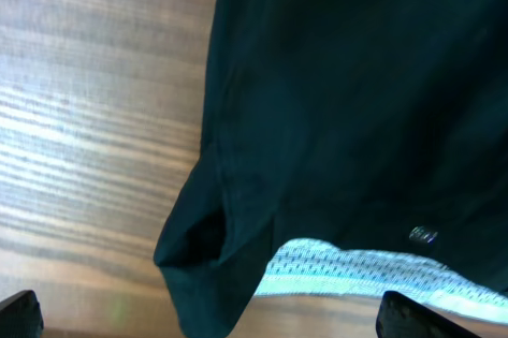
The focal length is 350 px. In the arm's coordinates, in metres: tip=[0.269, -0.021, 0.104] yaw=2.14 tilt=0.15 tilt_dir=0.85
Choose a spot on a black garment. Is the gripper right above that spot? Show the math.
Black garment: at (379, 119)
Spot straight below the gripper: (202, 127)
Offset right in the image: about 0.096 m
Offset up in the image: about 0.005 m
Image right, in the arm's axes = (cos(yaw), sin(yaw)) = (cos(2.14), sin(2.14)) = (-0.539, 0.842)
Image up, in the arm's axes = (-sin(yaw), cos(yaw)) = (-0.842, -0.539)
Move = offset right * image right + offset up * image up = 0.096 * (-0.539, 0.842) + 0.005 * (-0.842, -0.539) = (-0.056, 0.078) m
New position = tip + move = (0.269, -0.021) + (-0.056, 0.078) = (0.213, 0.057) m
Length of the move = sqrt((-0.056)^2 + 0.078^2) = 0.096 m
Lined up (within 0.02 m)? 0.096 >= 0.02, so no
